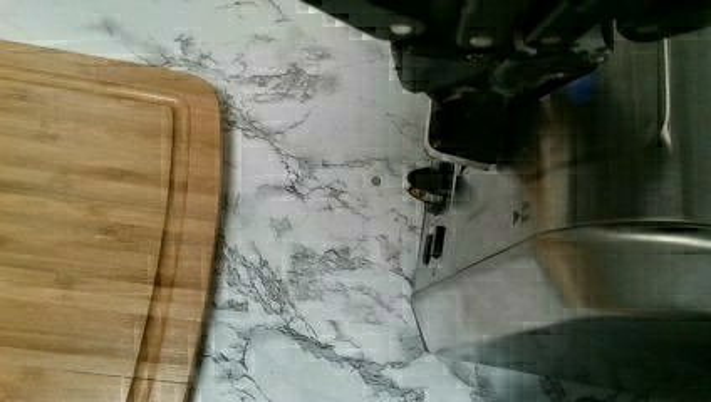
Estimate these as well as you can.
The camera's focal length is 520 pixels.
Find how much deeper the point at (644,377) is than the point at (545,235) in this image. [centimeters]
14.7cm
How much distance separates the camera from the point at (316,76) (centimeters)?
33.4cm
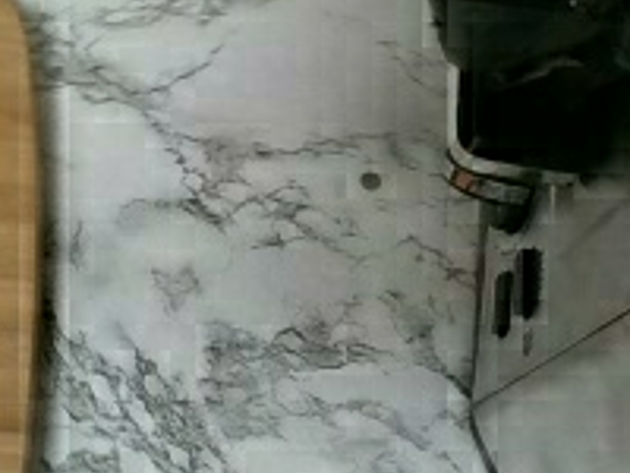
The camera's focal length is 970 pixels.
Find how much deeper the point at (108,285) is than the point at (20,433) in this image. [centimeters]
3.5cm
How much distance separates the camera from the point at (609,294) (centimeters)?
17.2cm
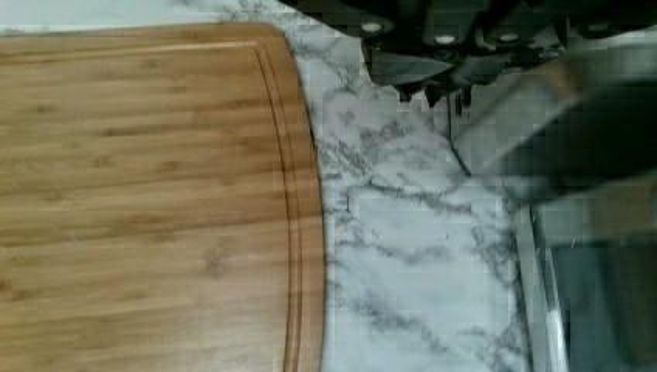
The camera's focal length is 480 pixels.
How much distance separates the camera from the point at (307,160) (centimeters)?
36.0cm
